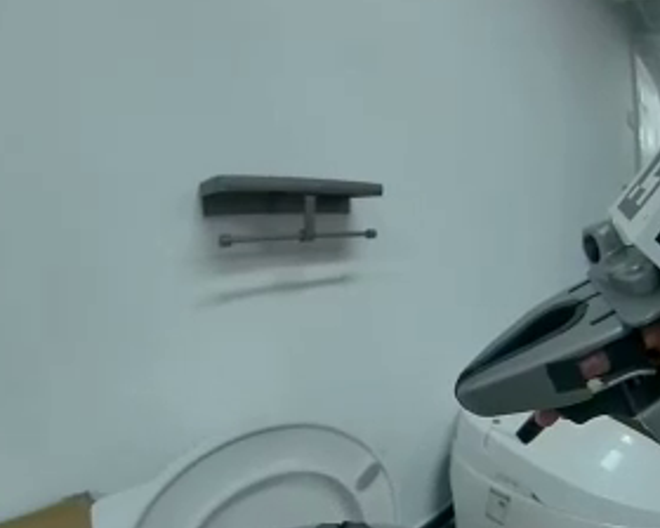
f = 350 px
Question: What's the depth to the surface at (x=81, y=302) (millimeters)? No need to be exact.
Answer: 456 mm

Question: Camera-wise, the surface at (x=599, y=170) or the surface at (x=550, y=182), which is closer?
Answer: The surface at (x=550, y=182)

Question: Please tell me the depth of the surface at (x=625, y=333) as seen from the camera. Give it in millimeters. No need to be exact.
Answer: 130 mm

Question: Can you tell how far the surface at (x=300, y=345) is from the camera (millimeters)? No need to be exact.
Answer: 664 mm

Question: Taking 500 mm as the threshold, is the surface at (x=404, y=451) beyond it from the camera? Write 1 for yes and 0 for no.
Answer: 1

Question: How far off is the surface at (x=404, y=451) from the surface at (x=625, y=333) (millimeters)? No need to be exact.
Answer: 869 mm

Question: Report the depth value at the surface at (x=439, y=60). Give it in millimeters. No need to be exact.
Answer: 852 mm

